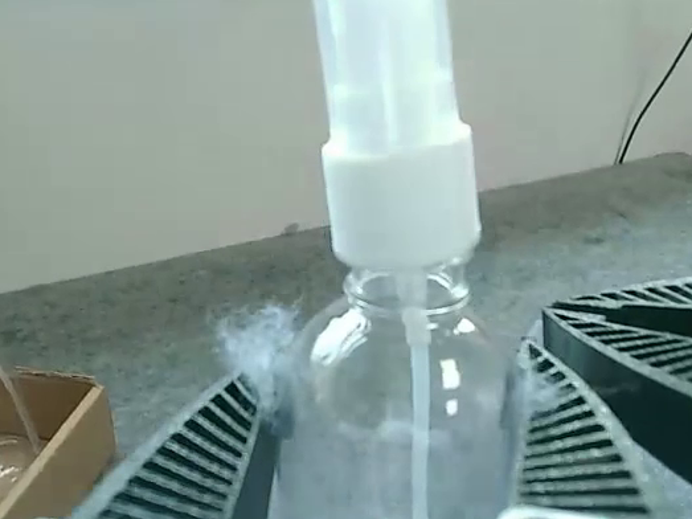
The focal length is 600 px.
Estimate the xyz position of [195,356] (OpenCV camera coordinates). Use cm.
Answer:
(-9.5, 6.1, 37.3)

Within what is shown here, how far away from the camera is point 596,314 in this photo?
5.57 inches

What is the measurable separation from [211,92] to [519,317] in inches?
10.66

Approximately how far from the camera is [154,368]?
36.2 centimetres

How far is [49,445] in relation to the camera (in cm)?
24.2

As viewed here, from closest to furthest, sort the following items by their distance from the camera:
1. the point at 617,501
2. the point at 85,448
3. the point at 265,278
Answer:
the point at 617,501
the point at 85,448
the point at 265,278

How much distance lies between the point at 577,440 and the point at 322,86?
41.7 centimetres

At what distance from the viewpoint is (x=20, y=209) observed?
405mm

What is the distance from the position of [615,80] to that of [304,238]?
359 mm

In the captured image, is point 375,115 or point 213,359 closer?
point 375,115

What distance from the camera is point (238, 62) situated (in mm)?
434

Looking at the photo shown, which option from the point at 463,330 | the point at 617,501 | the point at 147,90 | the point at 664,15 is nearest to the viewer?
the point at 617,501

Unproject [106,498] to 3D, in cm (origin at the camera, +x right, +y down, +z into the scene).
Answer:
(-3.4, 3.4, 8.3)

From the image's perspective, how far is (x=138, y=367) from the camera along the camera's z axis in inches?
14.32

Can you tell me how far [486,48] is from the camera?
1.732 feet

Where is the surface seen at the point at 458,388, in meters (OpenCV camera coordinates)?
(0.018, 0.021, 0.097)

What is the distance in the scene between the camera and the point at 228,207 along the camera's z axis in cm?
47.6

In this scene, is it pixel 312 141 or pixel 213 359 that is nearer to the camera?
pixel 213 359

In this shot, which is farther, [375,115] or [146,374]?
[146,374]

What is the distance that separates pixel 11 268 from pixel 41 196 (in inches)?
2.26

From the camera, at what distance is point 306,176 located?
49.8 cm

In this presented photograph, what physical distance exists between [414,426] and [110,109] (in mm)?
380
